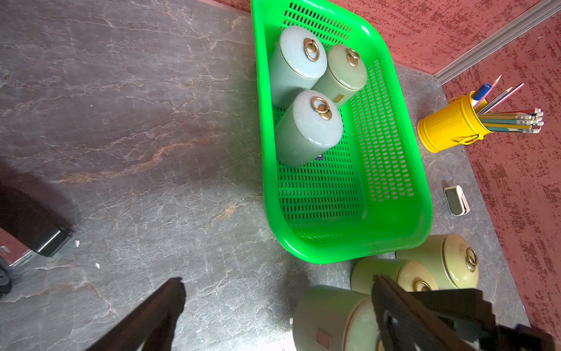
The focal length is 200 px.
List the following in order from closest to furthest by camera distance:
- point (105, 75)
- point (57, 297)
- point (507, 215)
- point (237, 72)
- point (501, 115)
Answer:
1. point (57, 297)
2. point (105, 75)
3. point (237, 72)
4. point (501, 115)
5. point (507, 215)

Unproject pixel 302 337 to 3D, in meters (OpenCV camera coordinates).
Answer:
(0.026, 0.160, 0.206)

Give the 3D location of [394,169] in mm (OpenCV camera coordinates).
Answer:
(197, -8, 332)

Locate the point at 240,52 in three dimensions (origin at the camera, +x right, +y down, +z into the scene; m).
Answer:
(-0.067, -0.204, 0.351)

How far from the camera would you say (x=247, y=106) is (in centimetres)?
32.7

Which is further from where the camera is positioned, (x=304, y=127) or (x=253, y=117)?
(x=253, y=117)

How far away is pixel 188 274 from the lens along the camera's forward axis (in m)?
0.232

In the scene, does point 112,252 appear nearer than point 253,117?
Yes

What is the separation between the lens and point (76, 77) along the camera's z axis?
24.0 cm

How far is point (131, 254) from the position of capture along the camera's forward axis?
8.51 inches

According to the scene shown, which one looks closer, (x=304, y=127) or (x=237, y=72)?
(x=304, y=127)

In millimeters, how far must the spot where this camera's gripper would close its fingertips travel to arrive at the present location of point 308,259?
105

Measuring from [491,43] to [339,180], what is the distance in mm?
665

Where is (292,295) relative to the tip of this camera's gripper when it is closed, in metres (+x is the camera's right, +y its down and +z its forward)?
(0.021, 0.107, 0.179)

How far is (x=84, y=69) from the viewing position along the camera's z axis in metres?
0.246

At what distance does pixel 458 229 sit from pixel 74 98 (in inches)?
29.61

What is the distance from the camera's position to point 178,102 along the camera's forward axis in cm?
28.2

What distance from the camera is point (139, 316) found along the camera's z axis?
6.9cm

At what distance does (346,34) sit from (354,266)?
394 mm

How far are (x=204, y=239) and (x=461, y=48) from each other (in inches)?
34.12

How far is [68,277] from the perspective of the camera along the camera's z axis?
19.2cm

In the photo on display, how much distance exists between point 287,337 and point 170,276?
6.57 inches

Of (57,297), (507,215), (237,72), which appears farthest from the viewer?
(507,215)

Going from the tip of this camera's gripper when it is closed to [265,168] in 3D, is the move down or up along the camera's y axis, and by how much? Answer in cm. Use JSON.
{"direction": "up", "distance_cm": 5.6}

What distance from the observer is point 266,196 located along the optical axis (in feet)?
0.635

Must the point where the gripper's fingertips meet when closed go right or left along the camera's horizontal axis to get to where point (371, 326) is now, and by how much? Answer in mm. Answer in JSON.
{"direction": "right", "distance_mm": 81}

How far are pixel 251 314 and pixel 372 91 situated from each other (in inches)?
15.81
